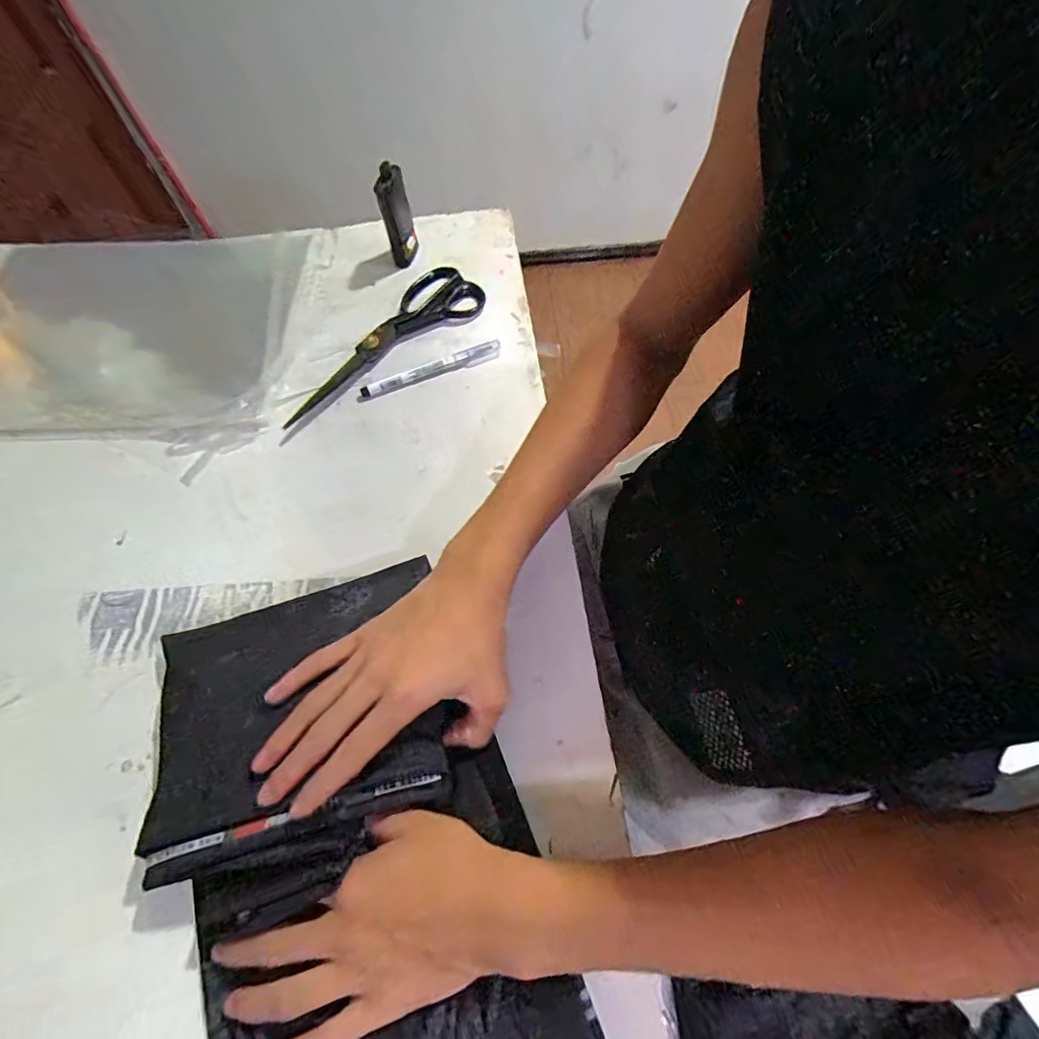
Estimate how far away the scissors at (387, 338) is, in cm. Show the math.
Edges: (284, 424), (485, 304)
Real size across the view ≈ 23.1 cm
Size in pixels = √((485 - 284)² + (424 - 304)²) = 234 px
Focal length ≈ 530 px
Depth = focal length · real size / size in pixels = 530 · 23.1 / 234 = 52.3 cm
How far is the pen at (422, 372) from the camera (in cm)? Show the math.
Edges: (359, 394), (500, 347)
Real size across the view ≈ 14.4 cm
Size in pixels = √((500 - 359)² + (394 - 347)²) = 149 px
Depth = focal length · real size / size in pixels = 530 · 14.4 / 149 = 51.2 cm
